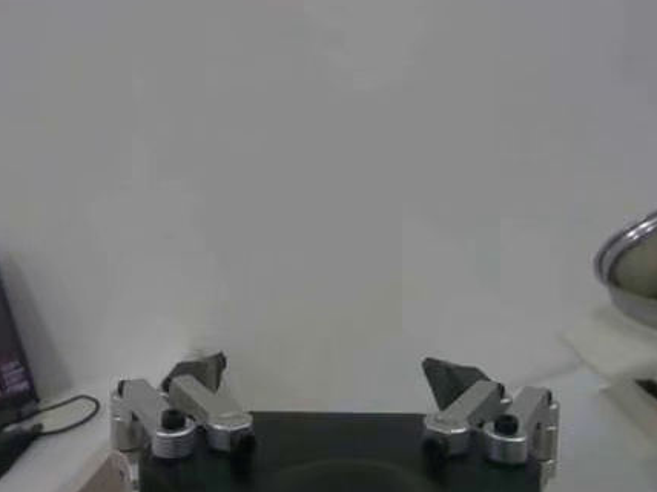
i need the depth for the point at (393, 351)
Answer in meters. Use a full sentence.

Measured from the camera, the point at (393, 351) is 0.697 m away.

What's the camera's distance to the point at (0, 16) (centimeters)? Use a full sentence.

In camera coordinates, the point at (0, 16) has a depth of 67.5 cm.

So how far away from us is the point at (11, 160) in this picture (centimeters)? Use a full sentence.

In camera coordinates, the point at (11, 160) has a depth of 71.0 cm.

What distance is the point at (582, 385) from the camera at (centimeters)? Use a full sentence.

The camera is separated from the point at (582, 385) by 62.6 cm.

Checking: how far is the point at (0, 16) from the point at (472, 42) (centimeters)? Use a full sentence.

The distance separating the point at (0, 16) and the point at (472, 42) is roughly 63.8 cm.

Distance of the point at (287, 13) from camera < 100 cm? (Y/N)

Y

